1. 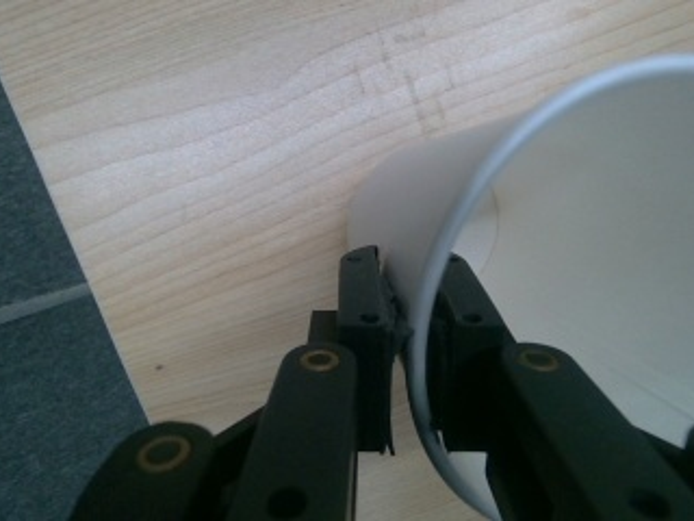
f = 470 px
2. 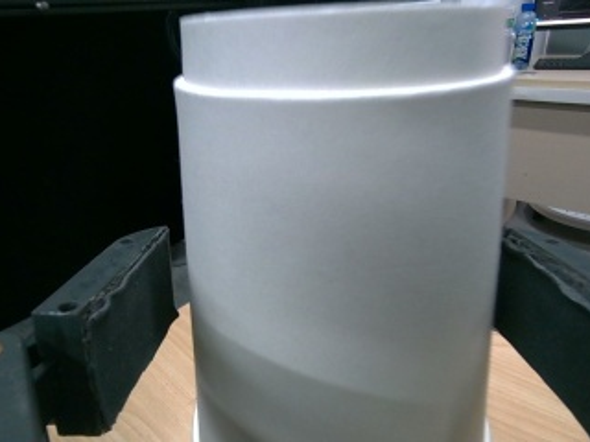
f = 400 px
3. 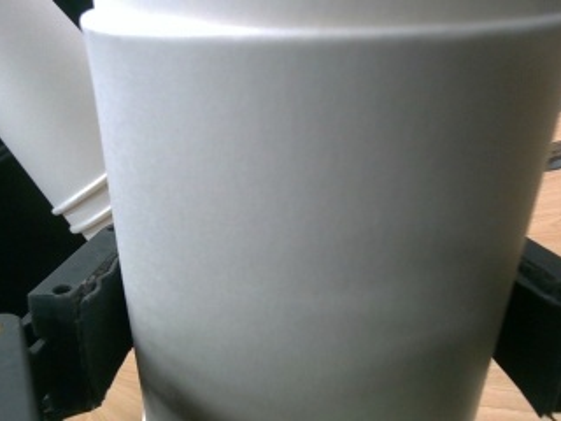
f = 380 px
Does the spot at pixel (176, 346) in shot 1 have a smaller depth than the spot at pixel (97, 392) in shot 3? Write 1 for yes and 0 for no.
0
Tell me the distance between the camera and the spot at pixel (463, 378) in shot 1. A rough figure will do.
8 cm
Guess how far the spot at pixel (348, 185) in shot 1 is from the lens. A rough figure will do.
19 cm
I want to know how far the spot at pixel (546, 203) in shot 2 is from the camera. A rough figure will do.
137 cm
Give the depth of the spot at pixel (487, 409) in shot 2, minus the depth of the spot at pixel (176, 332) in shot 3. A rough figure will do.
33 cm
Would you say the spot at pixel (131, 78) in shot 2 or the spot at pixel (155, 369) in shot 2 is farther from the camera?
the spot at pixel (131, 78) in shot 2
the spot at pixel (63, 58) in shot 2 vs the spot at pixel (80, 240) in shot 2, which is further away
the spot at pixel (80, 240) in shot 2
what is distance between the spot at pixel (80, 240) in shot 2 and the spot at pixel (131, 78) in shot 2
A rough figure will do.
55 cm
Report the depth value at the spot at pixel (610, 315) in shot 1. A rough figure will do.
16 cm
